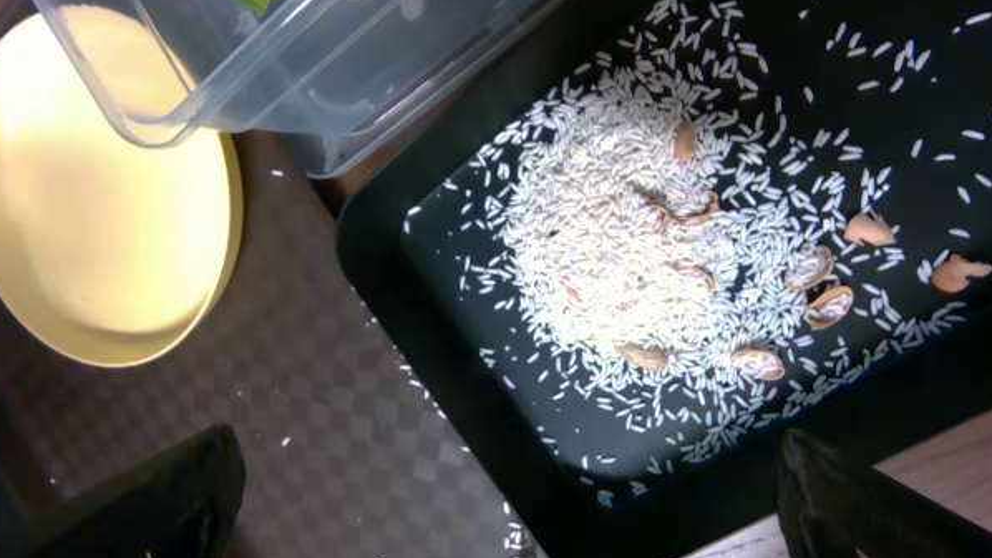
What is the lateral distance, with direction, from the gripper tips to the black tray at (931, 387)? I need it in mm. Format: JSON Positive means right.
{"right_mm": 150}

How much reach is still needed along the approach axis to get level with the black tray? I need it in mm. Format: JSON
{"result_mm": 83}

